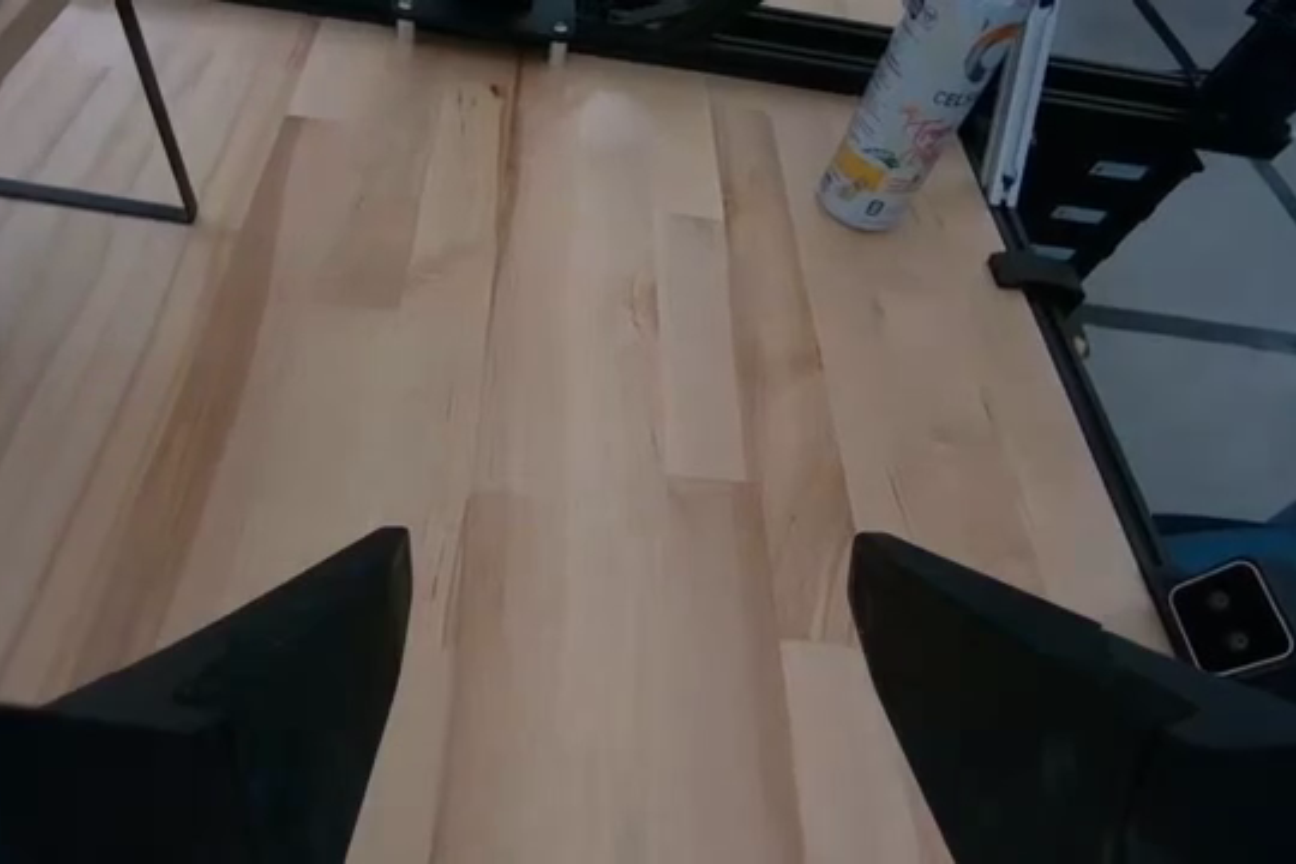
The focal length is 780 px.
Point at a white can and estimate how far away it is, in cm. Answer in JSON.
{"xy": [951, 37], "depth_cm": 39.3}
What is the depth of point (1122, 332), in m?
1.736
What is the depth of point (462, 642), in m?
0.314
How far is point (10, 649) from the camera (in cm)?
28.6
